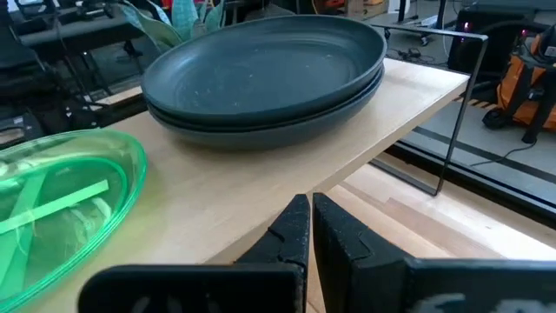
Check whether the distance from the camera to the point at <379, 122> is below 500 mm. yep
How far is the point at <338, 279> from where the picture was taken, in millimetres? Use a full sentence. The image puts the point at <338, 279> at a depth of 70 mm.
Measure the point at <338, 279> to the point at <379, 122>, straight line. Report lengths in millimetres. Use a full sentence. The straight-line distance between the point at <338, 279> and the point at <379, 122> is 168 mm.
Give me the range from the camera to the point at <278, 119>. Report lengths in millimetres. Use a full sentence. The point at <278, 119> appears at a camera distance of 171 mm.
Say how far the point at <131, 233> is from the point at <278, 119>. Report lengths in millimetres. Reply in plain English. Straight-line distance, the point at <131, 233> to the point at <278, 119>: 106 mm.
What is the distance between the camera and the point at <63, 189>, in millimetres? Use a full sentence. The camera sees the point at <63, 189> at a depth of 191 mm.
